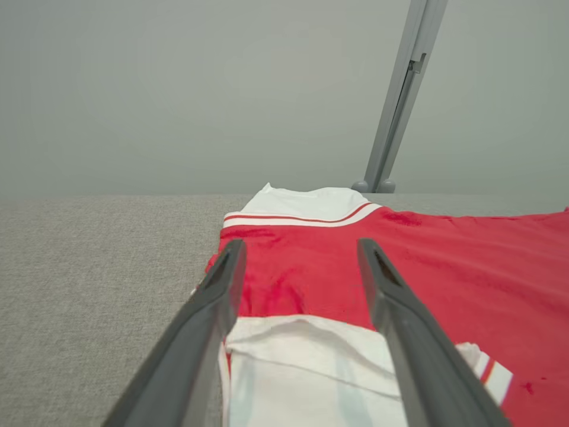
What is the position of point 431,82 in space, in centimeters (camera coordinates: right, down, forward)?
(29.2, -26.3, 56.3)

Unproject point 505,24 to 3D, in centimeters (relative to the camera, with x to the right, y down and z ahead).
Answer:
(41.6, -35.9, 51.2)

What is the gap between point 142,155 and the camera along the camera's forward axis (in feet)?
1.832

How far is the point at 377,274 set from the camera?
84mm

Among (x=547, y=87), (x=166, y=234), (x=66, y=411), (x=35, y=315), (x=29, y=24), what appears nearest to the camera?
(x=66, y=411)

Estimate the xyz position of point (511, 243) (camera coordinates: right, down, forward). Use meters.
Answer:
(0.221, 0.029, 0.261)

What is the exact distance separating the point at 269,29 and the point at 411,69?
277mm

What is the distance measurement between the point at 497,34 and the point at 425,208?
45.5 centimetres

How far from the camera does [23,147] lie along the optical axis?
519mm

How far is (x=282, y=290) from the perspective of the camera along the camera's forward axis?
19.4 cm

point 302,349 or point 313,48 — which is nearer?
point 302,349

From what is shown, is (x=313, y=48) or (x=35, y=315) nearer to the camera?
(x=35, y=315)

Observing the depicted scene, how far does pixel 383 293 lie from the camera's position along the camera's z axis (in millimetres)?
78

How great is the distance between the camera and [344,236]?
25.1 centimetres

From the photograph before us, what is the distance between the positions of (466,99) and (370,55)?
24.3 centimetres

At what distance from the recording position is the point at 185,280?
0.681 ft

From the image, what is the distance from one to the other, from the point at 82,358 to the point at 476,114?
755 mm

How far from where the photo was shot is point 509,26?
51.5cm

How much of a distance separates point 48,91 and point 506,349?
2.162ft

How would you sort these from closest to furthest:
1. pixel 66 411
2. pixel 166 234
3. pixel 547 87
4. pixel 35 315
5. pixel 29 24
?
pixel 66 411 → pixel 35 315 → pixel 166 234 → pixel 29 24 → pixel 547 87

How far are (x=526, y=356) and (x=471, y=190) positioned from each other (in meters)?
0.674

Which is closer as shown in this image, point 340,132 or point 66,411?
point 66,411

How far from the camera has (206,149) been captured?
0.570m
